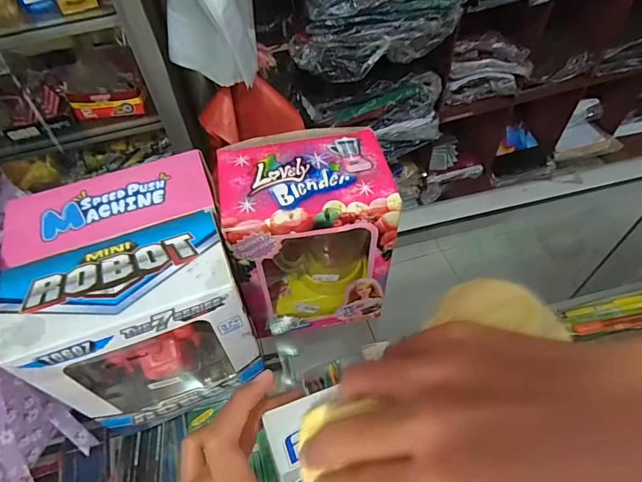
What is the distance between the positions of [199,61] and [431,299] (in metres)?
1.235

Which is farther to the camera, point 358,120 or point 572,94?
point 572,94

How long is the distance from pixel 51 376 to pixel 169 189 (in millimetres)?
127

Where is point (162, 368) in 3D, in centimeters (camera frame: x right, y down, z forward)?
(-10.0, 8.0, 25.0)

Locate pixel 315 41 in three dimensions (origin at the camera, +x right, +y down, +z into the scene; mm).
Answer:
(-15, -427, 926)

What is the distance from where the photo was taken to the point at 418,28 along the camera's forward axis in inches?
37.73

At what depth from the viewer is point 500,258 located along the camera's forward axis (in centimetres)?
190.8

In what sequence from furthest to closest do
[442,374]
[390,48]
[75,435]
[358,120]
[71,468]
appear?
[358,120]
[390,48]
[71,468]
[75,435]
[442,374]

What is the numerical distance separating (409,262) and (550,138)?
0.665 meters

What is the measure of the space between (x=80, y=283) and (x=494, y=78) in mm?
1277

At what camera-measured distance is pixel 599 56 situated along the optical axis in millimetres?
1254

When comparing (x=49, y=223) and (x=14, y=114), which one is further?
(x=14, y=114)

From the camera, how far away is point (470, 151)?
60.22 inches

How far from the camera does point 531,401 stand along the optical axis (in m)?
0.135

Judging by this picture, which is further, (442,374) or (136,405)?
(136,405)

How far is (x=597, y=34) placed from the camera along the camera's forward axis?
3.940 ft

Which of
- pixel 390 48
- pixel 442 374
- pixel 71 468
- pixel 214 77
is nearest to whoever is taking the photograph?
pixel 442 374

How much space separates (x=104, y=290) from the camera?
212 millimetres

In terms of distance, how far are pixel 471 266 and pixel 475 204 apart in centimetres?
156.8

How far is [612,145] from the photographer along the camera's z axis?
1.548 metres

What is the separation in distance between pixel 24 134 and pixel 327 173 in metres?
0.892

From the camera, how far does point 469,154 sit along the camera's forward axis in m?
1.538

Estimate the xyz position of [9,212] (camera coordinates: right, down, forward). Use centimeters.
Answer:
(-20.1, -1.8, 26.0)
